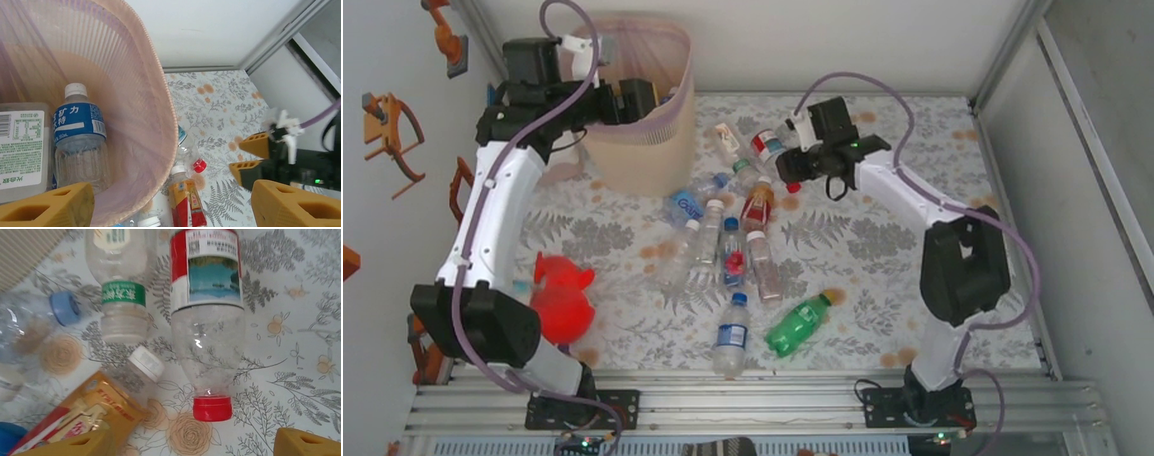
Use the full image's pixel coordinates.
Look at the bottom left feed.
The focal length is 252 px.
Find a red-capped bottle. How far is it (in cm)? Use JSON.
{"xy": [208, 318], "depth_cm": 19.1}
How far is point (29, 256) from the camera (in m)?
0.256
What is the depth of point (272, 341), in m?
0.242
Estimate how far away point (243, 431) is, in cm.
22.3
